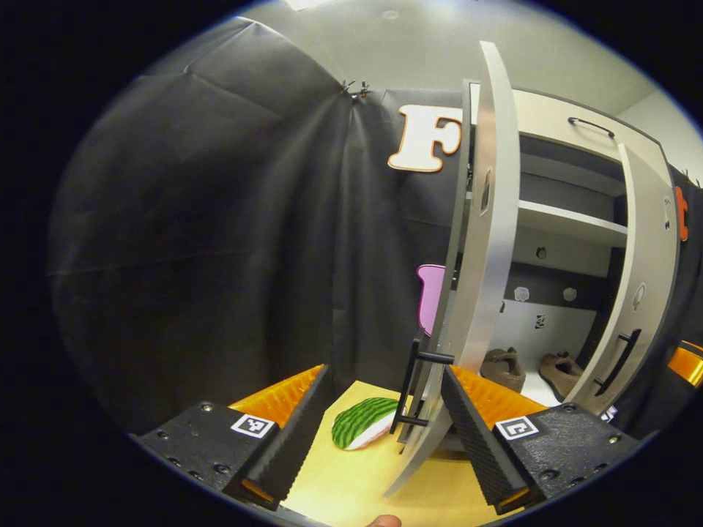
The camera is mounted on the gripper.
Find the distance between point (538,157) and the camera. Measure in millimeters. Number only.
329
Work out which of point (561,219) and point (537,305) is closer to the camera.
point (561,219)
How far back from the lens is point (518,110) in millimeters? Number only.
261
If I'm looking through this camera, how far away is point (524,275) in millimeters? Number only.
508
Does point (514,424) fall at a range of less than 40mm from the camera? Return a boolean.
false
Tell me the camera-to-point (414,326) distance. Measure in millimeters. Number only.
786
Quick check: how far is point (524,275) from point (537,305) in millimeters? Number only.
110
